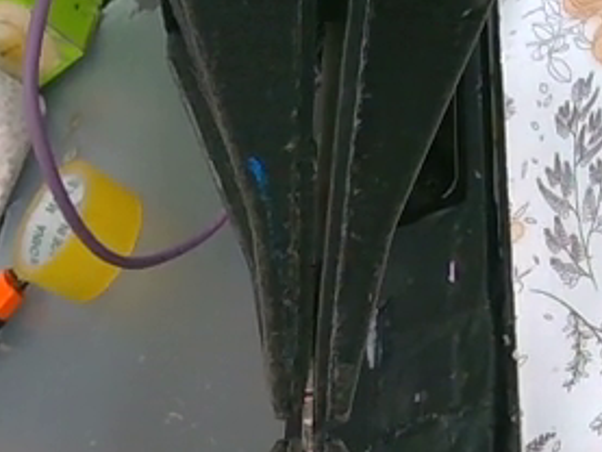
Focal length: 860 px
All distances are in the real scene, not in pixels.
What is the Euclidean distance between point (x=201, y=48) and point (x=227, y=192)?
4.8 centimetres

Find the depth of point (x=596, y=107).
39.7 centimetres

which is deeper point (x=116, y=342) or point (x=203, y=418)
point (x=116, y=342)

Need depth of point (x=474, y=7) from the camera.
11.4 centimetres

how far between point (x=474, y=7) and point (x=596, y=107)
30.6 centimetres

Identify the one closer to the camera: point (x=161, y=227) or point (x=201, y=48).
point (x=201, y=48)

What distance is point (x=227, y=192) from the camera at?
16.1 centimetres

